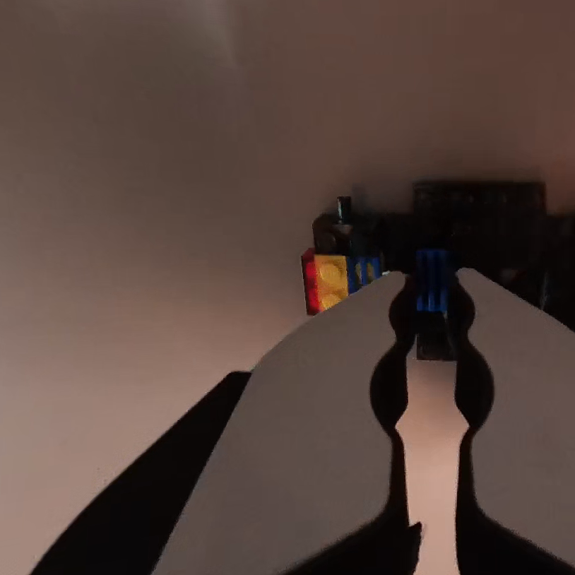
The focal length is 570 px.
Q1. I need to know: is the point at (95, 292) over 50 cm from the camera?
A1. No

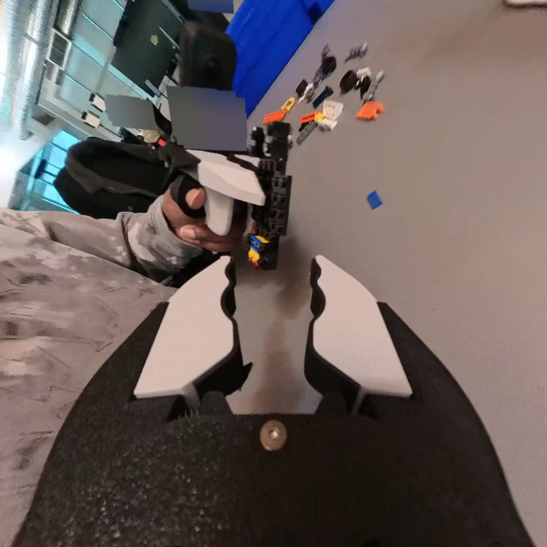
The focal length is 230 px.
Q2. I need to know: is the point at (348, 244) over 50 cm from the camera?
A2. No

